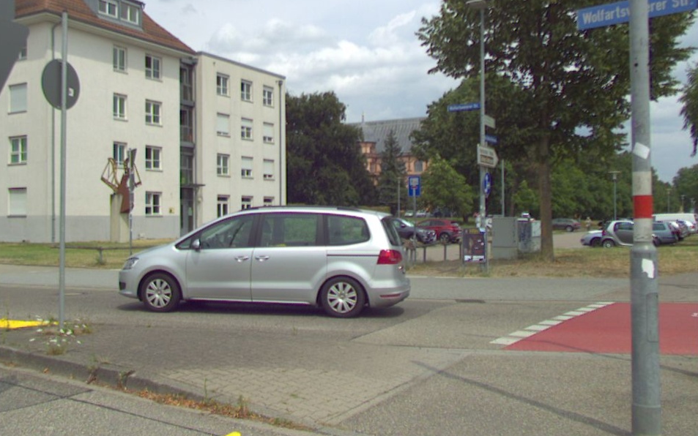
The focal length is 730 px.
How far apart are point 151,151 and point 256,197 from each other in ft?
37.7

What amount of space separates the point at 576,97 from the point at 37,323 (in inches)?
645

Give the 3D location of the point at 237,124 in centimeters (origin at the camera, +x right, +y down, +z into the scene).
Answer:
(-788, -641, 5097)

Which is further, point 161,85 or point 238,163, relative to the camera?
point 238,163

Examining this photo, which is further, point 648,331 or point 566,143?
point 566,143

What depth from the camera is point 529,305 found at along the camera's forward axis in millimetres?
13446

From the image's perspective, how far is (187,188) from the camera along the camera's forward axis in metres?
45.9

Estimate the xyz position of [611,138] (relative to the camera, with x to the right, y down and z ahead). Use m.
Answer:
(6.99, -2.09, 20.71)

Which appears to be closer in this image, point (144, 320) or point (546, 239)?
point (144, 320)

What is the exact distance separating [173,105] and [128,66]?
4442 millimetres

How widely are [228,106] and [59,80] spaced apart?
42515 mm

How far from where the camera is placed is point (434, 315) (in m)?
11.3

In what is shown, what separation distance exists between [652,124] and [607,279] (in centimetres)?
1402

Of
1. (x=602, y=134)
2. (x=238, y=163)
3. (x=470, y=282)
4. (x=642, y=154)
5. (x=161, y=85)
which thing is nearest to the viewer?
(x=642, y=154)

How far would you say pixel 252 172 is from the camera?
173ft

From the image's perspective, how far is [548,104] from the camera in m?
21.7

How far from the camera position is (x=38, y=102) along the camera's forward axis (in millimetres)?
35886

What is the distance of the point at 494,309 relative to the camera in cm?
1265

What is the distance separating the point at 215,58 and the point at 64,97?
41571 mm

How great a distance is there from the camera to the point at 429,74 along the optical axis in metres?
21.8

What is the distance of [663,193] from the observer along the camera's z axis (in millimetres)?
5163

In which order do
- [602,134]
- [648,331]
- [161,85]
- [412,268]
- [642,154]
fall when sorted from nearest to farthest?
[642,154] → [648,331] → [412,268] → [602,134] → [161,85]

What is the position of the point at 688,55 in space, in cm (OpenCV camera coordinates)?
(873, -412, 2021)
